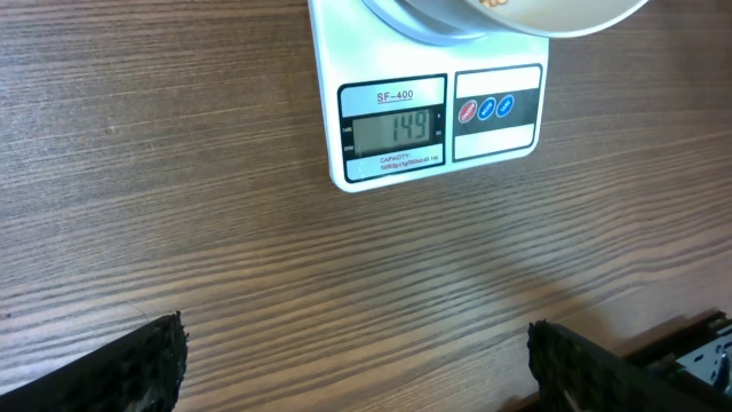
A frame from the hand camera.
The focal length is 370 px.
With the gripper as reference, the white scale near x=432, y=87 sits to the right.
Aligning the TCP with the display requires a shift to the right.
Looking down the gripper's axis, the fingertips are behind the display by 6in.
